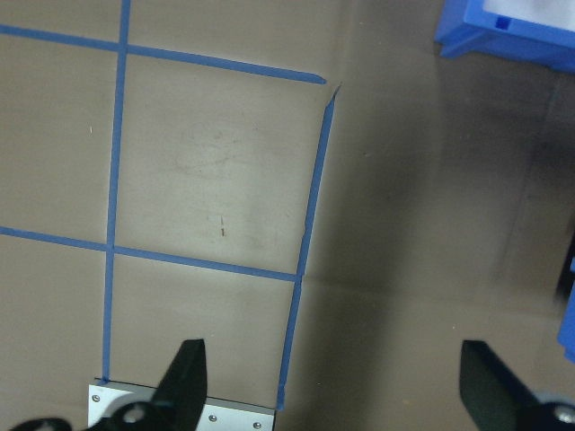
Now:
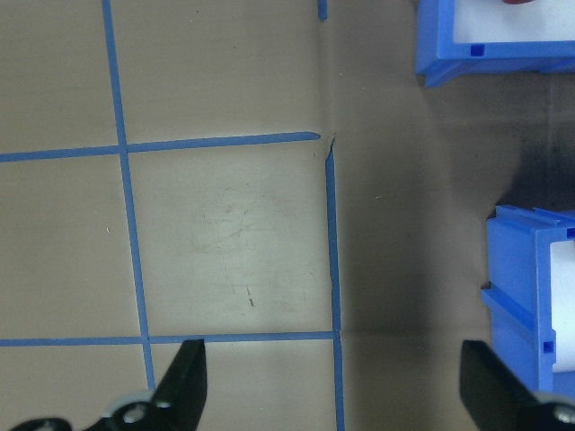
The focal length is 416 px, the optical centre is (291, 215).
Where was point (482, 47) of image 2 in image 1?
[509, 21]
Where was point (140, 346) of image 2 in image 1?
[104, 253]
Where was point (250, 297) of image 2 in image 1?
[222, 227]
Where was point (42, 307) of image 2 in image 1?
[9, 194]
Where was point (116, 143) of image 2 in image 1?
[116, 40]
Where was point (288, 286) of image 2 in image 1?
[262, 224]
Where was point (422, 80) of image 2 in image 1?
[438, 49]
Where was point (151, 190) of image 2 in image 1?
[144, 98]
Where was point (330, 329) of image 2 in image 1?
[293, 272]
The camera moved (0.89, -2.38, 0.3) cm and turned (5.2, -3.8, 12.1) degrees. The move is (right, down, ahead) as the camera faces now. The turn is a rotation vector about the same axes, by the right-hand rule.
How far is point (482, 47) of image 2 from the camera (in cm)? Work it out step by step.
In image 1: (509, 21)
Lens distortion: small
Corrected for the turn = (509, 21) rotated by (-5.2, 3.8, -12.1) degrees = (493, 16)
Disparity in y = 16 - 47 = -31 px
Pixels from centre = 16 - 215 = -199 px
Depth = (focal length × move down - pixels from centre × move ahead) / disparity = (416 × (-2.38) - (-199) × 0.3) / (-31) = (-990.08 - (-59.7)) / (-31) = -930.38 / (-31) = 30.0 cm
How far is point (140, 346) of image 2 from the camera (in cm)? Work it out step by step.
In image 1: (104, 253)
Lens distortion: small
Corrected for the turn = (104, 253) rotated by (-5.2, 3.8, -12.1) degrees = (149, 325)
Disparity in y = 325 - 346 = -21 px
Pixels from centre = 325 - 215 = 110 px
Depth = (focal length × move down - pixels from centre × move ahead) / disparity = (416 × (-2.38) - 110 × 0.3) / (-21) = (-990.08 - 33) / (-21) = -1023.08 / (-21) = 48.7 cm
